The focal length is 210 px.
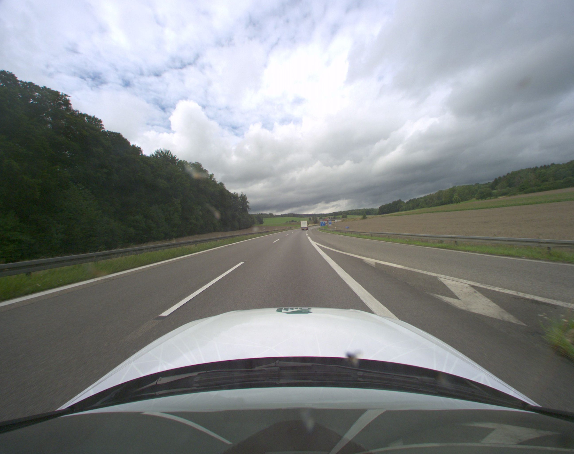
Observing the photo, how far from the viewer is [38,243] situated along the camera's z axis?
34.8 metres

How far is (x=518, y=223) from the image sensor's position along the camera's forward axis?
32107 millimetres

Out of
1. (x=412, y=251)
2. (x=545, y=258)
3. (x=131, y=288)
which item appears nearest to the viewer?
(x=131, y=288)

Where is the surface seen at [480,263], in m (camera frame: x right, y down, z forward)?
(6.96, 1.38, 7.88)

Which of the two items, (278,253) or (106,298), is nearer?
(106,298)

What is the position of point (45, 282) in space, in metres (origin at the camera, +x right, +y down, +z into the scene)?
(-6.52, 1.49, 5.69)

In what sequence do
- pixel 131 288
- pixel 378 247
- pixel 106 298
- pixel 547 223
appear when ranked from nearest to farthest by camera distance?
pixel 106 298 < pixel 131 288 < pixel 378 247 < pixel 547 223

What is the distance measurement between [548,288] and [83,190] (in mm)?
66988

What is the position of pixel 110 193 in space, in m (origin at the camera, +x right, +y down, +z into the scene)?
(-55.44, -9.72, 66.01)

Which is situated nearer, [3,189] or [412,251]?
[412,251]

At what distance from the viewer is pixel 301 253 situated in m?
12.7

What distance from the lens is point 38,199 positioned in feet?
112

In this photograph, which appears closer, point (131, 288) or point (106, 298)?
point (106, 298)

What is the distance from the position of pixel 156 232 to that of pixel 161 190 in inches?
521

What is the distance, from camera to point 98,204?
161 feet

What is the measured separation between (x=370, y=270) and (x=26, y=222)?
5410 centimetres

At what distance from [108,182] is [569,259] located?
2898 inches

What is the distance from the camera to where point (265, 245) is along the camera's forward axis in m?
17.7

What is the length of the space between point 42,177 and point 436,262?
54.7 m

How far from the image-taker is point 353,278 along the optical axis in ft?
20.7

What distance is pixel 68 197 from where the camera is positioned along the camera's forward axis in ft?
140

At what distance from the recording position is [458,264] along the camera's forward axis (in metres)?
7.86

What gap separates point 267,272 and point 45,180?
49926 millimetres
